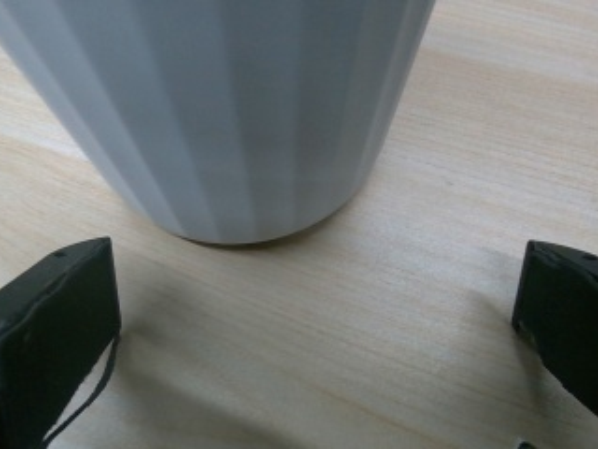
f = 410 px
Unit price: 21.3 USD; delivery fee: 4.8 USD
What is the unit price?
21.3 USD
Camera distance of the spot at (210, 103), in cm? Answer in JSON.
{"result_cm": 5.6}
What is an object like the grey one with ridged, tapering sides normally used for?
Holding things, like a cup or pot
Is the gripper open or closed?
The gripper is open, with a wide gap between its fingers.
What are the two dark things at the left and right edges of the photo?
The gripper's fingers
